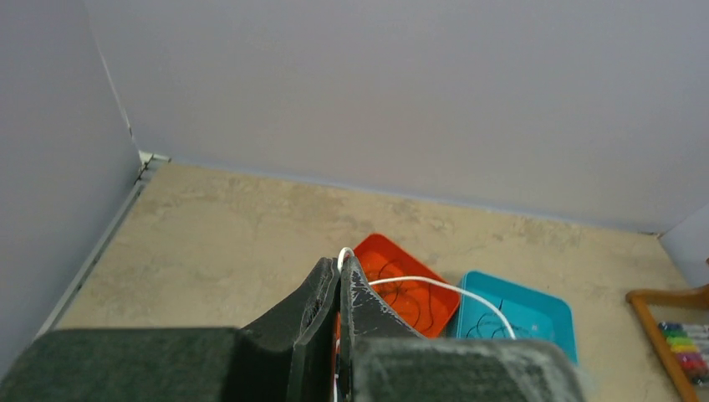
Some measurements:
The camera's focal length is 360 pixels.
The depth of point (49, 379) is 0.030 meters.
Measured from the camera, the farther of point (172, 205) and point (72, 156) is point (172, 205).
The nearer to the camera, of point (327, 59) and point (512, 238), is point (327, 59).
